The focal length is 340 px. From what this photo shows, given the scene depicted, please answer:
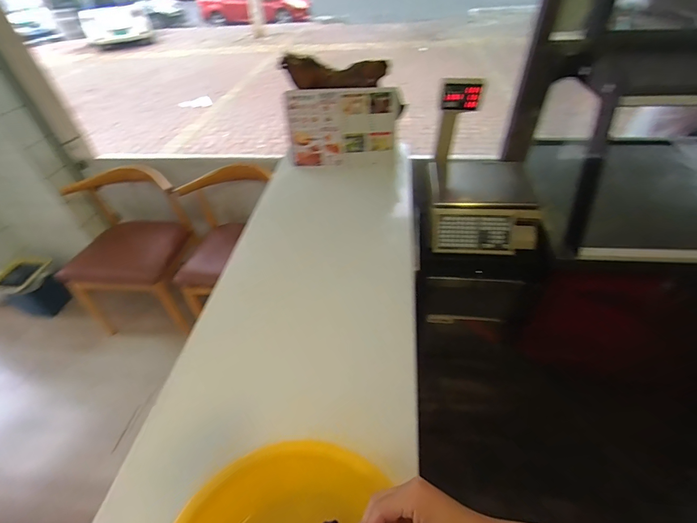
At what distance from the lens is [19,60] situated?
60.90 inches

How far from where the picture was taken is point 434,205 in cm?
122.2

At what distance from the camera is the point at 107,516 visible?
1.905ft

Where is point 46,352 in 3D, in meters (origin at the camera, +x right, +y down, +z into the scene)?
(-1.831, 0.550, 2.067)

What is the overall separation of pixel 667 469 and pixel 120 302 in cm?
276.0

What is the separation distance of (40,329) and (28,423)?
1.775 ft

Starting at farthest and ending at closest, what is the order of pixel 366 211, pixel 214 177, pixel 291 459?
1. pixel 214 177
2. pixel 366 211
3. pixel 291 459

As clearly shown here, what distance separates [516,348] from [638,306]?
50.3 centimetres

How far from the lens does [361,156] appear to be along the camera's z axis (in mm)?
1299

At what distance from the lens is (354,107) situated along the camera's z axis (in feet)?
4.23

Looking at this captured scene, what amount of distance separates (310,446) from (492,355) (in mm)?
1328

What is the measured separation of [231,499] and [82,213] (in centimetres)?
204.5

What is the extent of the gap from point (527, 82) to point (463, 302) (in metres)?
0.93

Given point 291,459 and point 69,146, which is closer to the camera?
point 291,459

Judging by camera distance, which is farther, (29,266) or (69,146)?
(29,266)

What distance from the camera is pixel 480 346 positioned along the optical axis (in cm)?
160.2

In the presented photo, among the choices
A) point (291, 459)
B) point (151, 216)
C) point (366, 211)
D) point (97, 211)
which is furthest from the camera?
point (151, 216)

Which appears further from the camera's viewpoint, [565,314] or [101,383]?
[101,383]

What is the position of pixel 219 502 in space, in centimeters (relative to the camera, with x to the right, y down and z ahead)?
(-18.3, 34.1, 48.3)

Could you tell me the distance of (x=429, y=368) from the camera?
159.3cm

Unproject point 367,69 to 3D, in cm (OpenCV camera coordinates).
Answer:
(7.0, -72.9, 129.2)

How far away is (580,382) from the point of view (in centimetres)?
158.8

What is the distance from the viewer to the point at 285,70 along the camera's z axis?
125.2cm
